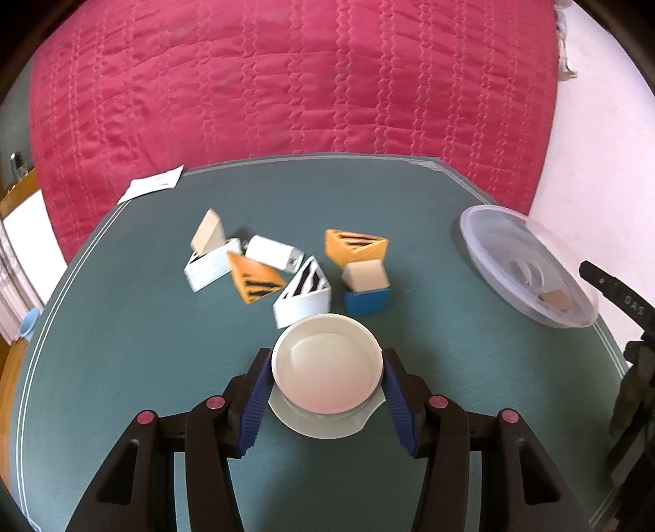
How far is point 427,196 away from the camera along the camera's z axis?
1.264 ft

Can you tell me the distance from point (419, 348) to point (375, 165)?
42.2 centimetres

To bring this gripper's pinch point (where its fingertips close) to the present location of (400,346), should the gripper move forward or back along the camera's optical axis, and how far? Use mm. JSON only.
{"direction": "forward", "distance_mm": 53}

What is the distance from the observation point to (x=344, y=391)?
100 mm

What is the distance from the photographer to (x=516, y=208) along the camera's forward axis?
701mm

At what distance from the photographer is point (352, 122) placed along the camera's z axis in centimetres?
49.0

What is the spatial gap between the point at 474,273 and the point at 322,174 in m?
0.311

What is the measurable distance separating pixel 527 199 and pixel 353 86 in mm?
737

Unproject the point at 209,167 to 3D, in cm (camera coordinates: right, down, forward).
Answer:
(-26.5, -26.5, 46.8)

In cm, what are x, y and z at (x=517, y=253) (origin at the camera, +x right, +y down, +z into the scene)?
(26.3, -4.8, 28.0)

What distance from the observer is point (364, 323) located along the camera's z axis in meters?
0.197

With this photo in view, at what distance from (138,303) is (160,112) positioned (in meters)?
0.482

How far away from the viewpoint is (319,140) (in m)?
0.507

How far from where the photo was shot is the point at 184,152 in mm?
450

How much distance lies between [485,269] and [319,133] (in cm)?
46.7

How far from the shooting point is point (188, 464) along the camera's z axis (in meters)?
0.044

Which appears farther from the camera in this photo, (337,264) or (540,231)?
(540,231)

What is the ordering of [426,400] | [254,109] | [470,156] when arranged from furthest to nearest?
[470,156], [254,109], [426,400]

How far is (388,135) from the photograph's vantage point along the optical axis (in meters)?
0.518

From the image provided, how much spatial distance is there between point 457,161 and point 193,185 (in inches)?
26.04

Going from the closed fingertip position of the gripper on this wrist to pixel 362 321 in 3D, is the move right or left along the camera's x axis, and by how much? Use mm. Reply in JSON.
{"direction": "right", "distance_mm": 27}

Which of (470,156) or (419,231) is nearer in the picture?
(419,231)

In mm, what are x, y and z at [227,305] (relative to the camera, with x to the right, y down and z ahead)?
(-88, 16, 205)

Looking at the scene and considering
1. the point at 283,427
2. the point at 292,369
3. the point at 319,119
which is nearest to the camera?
the point at 292,369

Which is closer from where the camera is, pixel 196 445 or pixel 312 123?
pixel 196 445

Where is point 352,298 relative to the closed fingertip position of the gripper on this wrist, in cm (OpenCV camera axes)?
(1.8, -2.7, 6.0)

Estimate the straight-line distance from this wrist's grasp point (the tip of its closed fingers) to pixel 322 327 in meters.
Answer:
0.018
